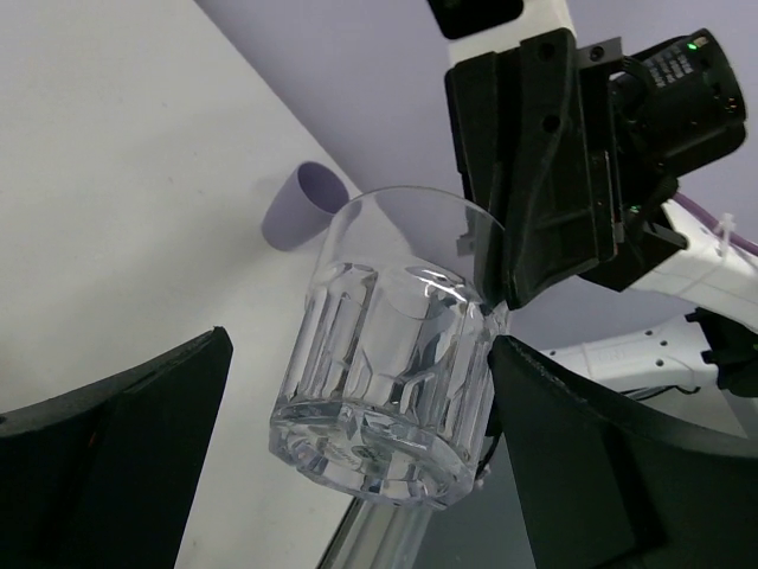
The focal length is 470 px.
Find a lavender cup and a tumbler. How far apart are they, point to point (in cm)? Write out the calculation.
Lavender cup: at (302, 205), depth ≈ 52.6 cm
Tumbler: at (391, 357), depth ≈ 13.2 cm
Gap in the image plane ≈ 14.3 cm
Depth gap = 52.6 - 13.2 = 39.4 cm
Straight-line distance = sqrt(gap in the image plane^2 + depth gap^2) = sqrt(14.3^2 + 39.4^2) = 41.9 cm
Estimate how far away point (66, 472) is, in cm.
7.3
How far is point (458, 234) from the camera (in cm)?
15.8
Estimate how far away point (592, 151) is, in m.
0.203
